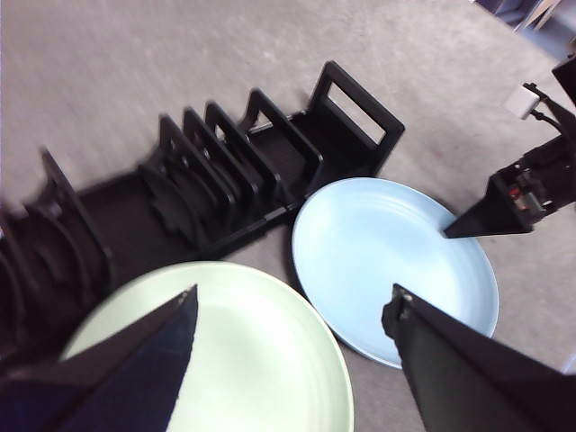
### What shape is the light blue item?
The light blue item is round.

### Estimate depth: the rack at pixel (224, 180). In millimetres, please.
Looks like 337 millimetres.

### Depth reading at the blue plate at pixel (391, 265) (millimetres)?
Around 405 millimetres.

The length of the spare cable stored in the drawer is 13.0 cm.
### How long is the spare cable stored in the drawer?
The spare cable stored in the drawer is 13.0 cm long.

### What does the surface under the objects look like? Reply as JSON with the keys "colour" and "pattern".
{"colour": "greyish brown", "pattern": "mottled"}

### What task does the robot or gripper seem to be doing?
It seems to be handling plates next to a dish rack, perhaps to load or unload it.

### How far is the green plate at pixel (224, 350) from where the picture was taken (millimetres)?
321 millimetres, roughly.

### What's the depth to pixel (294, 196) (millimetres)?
396 millimetres.

